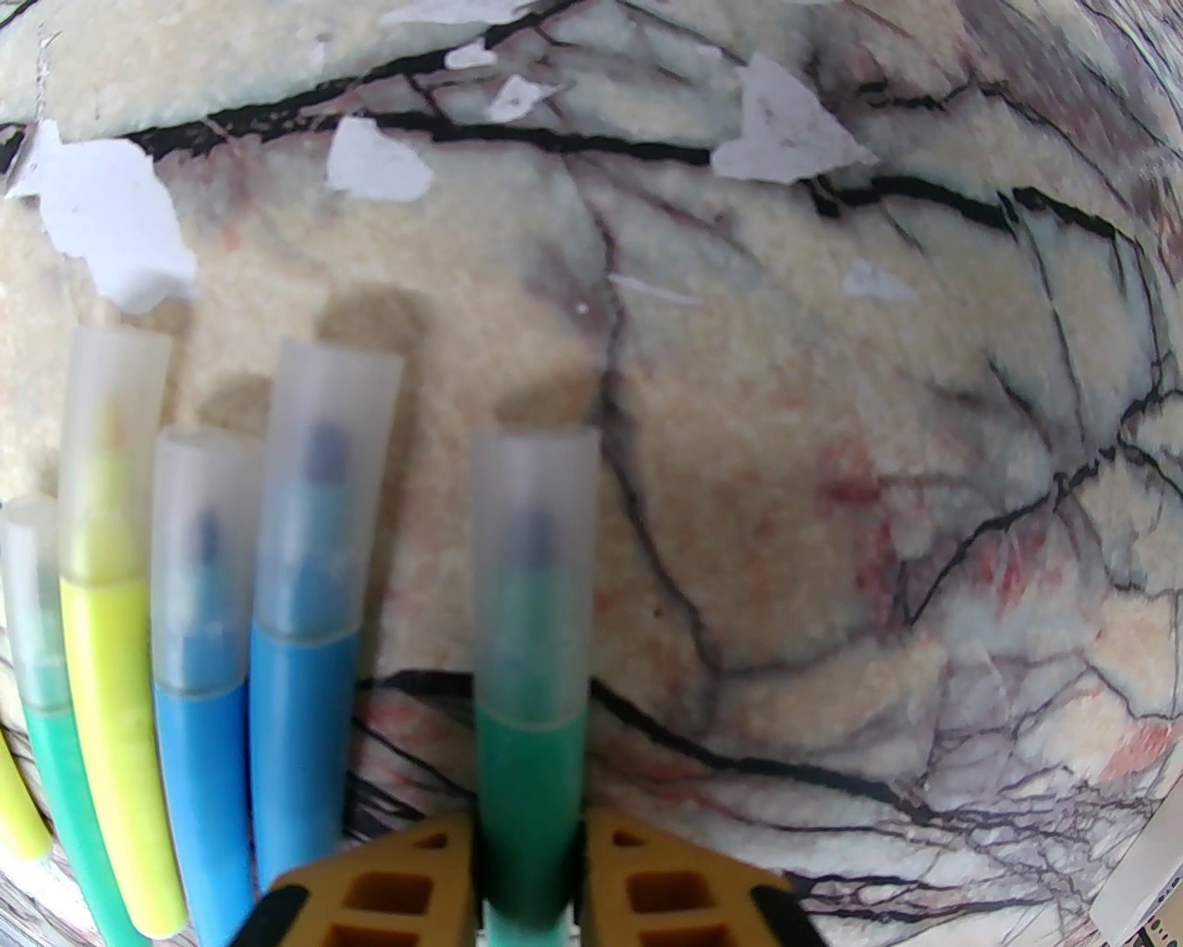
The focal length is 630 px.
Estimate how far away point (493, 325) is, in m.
0.07
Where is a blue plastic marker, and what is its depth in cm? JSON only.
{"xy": [335, 396], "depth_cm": 6.9}
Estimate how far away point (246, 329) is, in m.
0.07
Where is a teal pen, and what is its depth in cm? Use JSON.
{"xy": [536, 481], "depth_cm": 6.9}
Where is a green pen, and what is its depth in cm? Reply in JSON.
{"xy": [30, 518], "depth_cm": 7.5}
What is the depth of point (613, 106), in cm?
6.9
